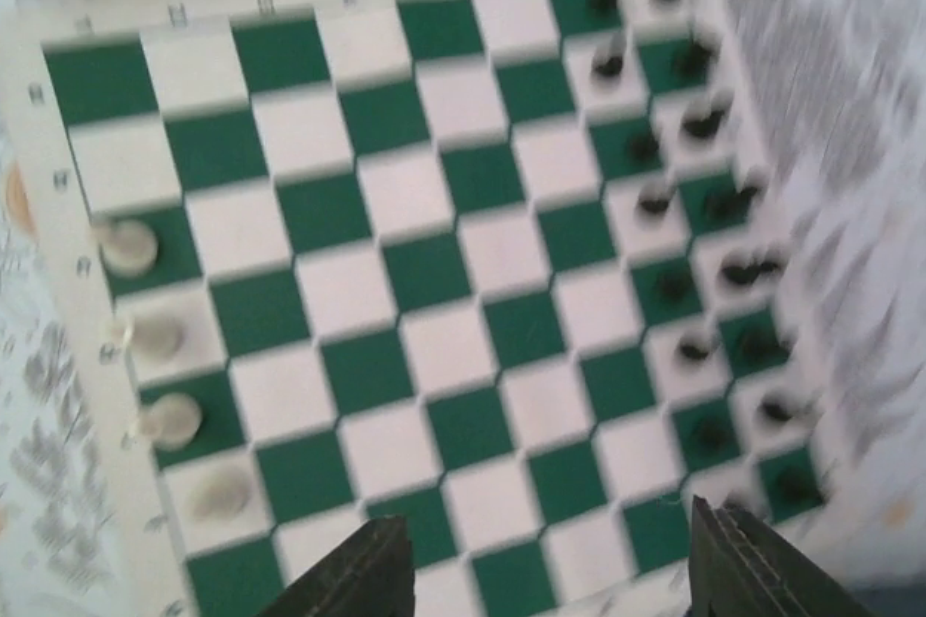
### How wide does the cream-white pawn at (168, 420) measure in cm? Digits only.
2.3

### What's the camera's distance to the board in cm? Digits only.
29.5

